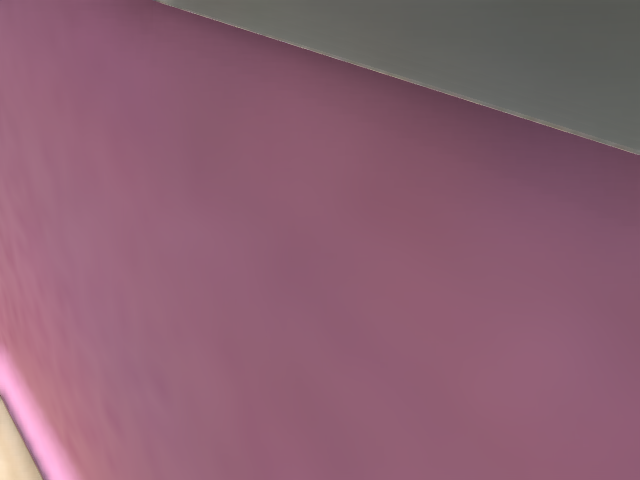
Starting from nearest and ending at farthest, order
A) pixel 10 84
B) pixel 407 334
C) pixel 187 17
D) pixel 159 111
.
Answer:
pixel 407 334
pixel 187 17
pixel 159 111
pixel 10 84

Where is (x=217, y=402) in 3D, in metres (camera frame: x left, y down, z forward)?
(0.052, 0.083, 0.304)

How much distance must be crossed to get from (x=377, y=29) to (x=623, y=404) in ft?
0.349

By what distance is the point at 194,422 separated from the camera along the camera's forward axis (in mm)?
332

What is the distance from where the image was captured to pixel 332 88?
189 mm

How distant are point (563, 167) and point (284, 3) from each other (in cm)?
9.0

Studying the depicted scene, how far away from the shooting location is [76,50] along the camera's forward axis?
345 mm

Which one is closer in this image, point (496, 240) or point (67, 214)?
point (496, 240)

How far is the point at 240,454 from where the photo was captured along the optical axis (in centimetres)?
29.7

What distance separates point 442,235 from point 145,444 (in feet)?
1.034

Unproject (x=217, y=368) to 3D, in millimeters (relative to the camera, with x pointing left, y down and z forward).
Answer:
(51, 64, 295)

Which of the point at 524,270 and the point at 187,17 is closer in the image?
the point at 524,270

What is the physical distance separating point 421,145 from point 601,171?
0.051 m

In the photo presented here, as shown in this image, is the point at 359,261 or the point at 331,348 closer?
the point at 359,261

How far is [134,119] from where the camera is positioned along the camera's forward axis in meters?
0.306

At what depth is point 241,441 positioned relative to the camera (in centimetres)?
29.3

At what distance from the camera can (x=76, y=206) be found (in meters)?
0.406

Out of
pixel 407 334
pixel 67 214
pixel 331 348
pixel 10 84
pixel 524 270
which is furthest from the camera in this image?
pixel 10 84

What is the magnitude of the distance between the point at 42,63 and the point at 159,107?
16.7 centimetres

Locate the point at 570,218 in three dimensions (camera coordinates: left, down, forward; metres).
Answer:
(-0.058, -0.005, 0.138)

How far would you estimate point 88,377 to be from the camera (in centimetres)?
47.6

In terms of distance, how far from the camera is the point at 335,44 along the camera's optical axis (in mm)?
158

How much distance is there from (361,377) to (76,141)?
0.866 ft
